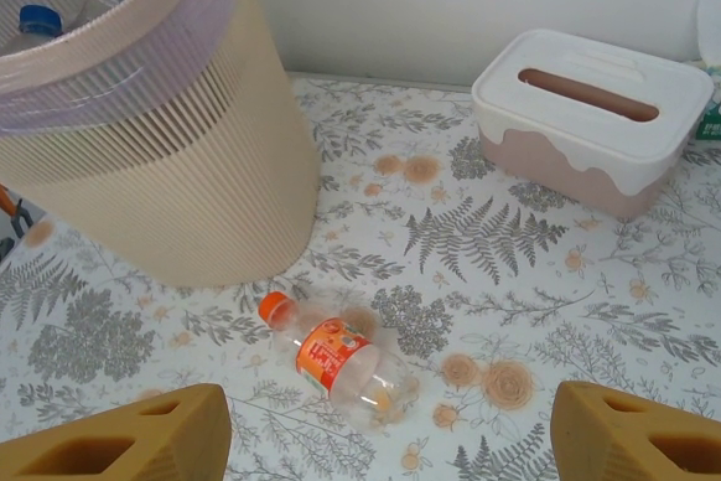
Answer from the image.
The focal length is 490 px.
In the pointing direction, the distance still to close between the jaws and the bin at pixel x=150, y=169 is 10.1 in.
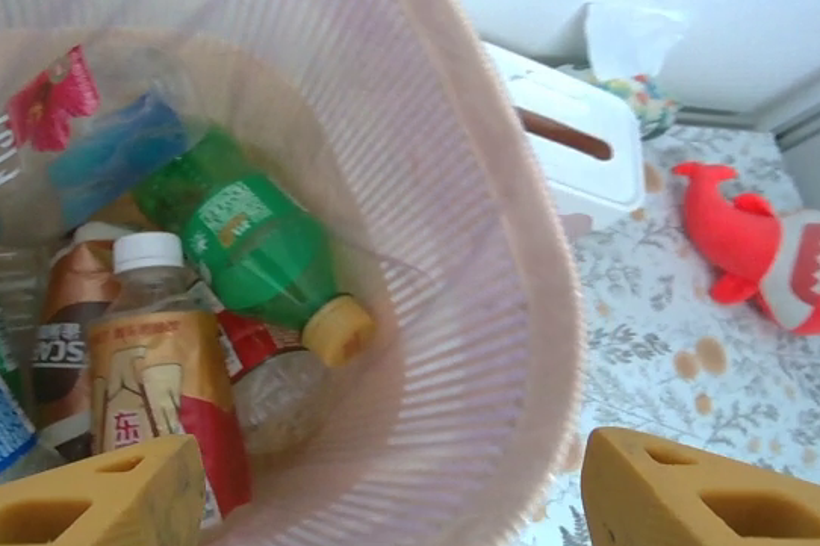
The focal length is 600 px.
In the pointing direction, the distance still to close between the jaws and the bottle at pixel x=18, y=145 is 7.0 in.
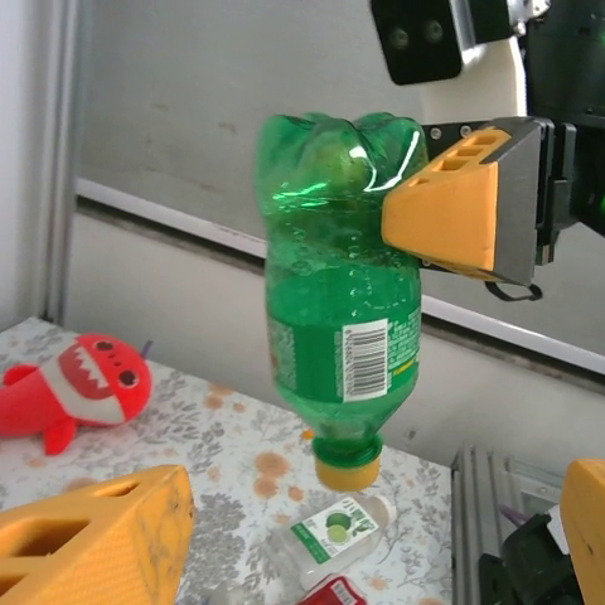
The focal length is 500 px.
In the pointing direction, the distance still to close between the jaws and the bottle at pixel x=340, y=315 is 3.3 in.
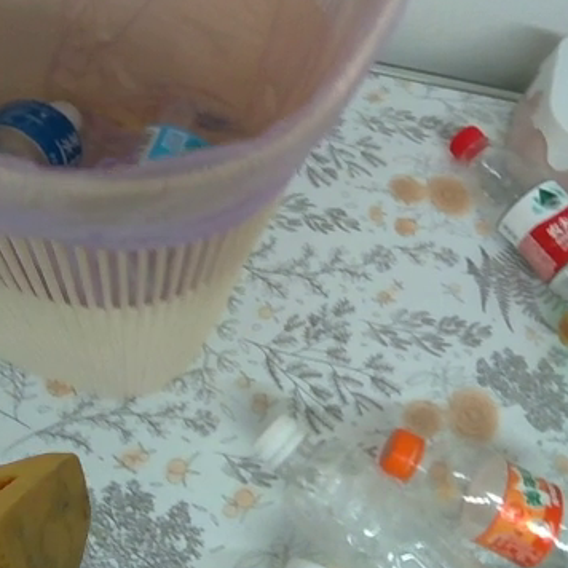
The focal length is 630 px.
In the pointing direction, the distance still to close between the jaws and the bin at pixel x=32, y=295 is 4.9 in.
